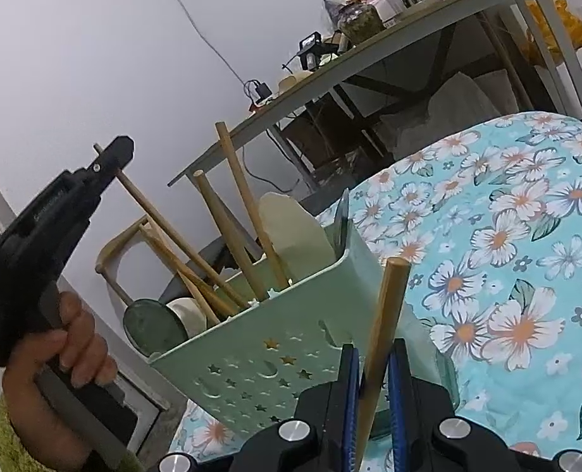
Q: Depth estimate for the spot at (372, 450), please.
a) 24.2 centimeters b) 11.3 centimeters c) 52.1 centimeters
A: a)
Q: The spot at (431, 288) is it farther from camera than the spot at (199, 429)?
a) Yes b) No
A: b)
Q: What's nearer the camera in this picture, the spot at (343, 96) or the spot at (263, 346)?
a) the spot at (263, 346) b) the spot at (343, 96)
A: a)
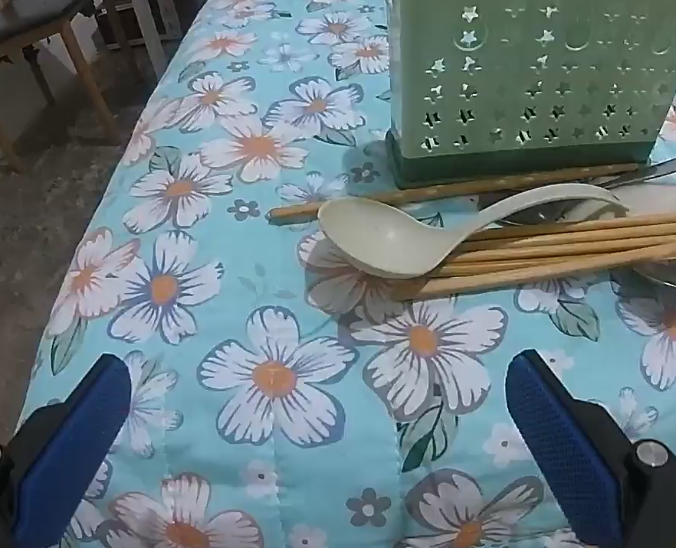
Q: Depth estimate for the spot at (574, 224), please.
a) 5.6 centimeters b) 23.0 centimeters c) 11.4 centimeters d) 2.8 centimeters
A: b)
Q: The spot at (319, 48) is it farther from camera than the spot at (341, 425)?
a) Yes b) No
A: a)
Q: What's nearer the camera in this picture, the spot at (346, 51) or the spot at (125, 172)?
a) the spot at (125, 172) b) the spot at (346, 51)
A: a)
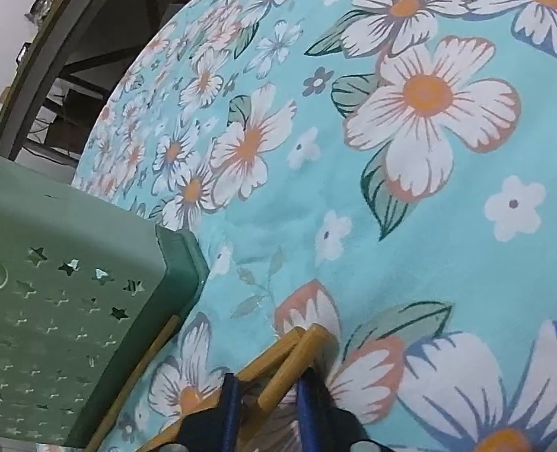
Q: Depth estimate for the spot at (71, 439), please.
a) 9.4 centimeters b) 19.4 centimeters
A: b)
Q: The spot at (190, 153) is it farther from camera than the spot at (150, 374)?
a) Yes b) No
A: a)
Q: What's nearer the camera in this picture, the spot at (325, 336) or the spot at (34, 337)?
a) the spot at (325, 336) b) the spot at (34, 337)
A: a)
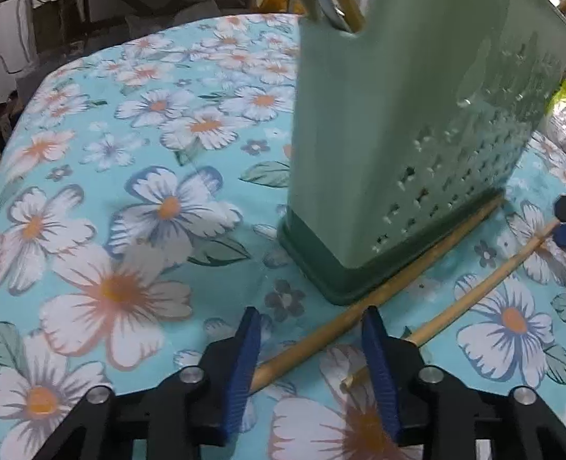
Q: Depth estimate for the spot at (255, 413), please.
a) 17.2 centimeters b) 9.8 centimeters
A: b)
Q: The spot at (397, 69) is it farther from camera than the spot at (204, 286)?
a) No b) Yes
A: a)
Q: What's nearer the camera in this picture, the spot at (218, 86) or the spot at (439, 175)?
a) the spot at (218, 86) b) the spot at (439, 175)
A: b)
